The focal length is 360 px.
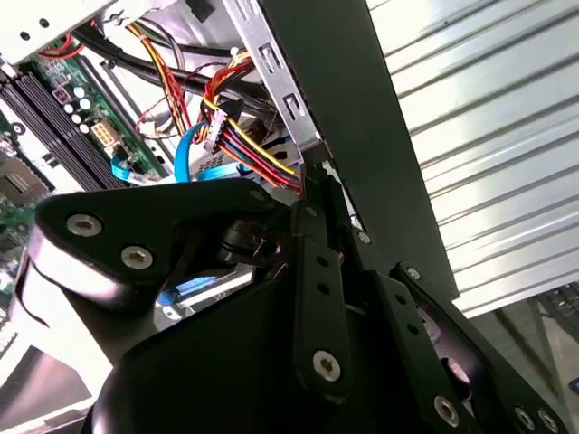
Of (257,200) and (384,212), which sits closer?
(257,200)

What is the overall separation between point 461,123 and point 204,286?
0.933ft

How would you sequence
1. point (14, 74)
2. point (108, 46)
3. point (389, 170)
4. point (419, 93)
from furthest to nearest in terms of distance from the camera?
point (419, 93)
point (14, 74)
point (108, 46)
point (389, 170)

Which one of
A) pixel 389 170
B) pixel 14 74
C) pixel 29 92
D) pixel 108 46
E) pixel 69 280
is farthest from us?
pixel 29 92

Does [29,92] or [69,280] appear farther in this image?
[29,92]

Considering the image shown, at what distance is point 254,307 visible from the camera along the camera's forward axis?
0.080m

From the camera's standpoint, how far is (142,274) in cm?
6.9

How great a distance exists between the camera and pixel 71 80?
0.936 ft

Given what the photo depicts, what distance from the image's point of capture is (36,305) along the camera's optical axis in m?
0.073

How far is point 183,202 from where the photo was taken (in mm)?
93

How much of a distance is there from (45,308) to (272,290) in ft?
0.157

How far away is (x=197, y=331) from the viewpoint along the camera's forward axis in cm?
6.8

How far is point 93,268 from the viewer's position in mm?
65

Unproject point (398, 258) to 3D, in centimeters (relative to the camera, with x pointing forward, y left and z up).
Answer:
(20.0, -6.2, -2.4)

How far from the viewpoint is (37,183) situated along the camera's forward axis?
0.328 metres

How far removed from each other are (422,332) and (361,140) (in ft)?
0.323

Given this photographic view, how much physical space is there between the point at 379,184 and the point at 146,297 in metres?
0.132

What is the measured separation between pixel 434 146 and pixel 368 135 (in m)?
0.227

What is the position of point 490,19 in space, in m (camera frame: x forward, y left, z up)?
(0.296, -0.169, 0.164)

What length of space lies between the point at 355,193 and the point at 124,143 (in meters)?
0.231

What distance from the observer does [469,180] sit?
380 mm

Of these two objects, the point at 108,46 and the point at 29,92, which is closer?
the point at 108,46

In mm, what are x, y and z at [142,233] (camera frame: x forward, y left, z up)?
(77, 32, -4)
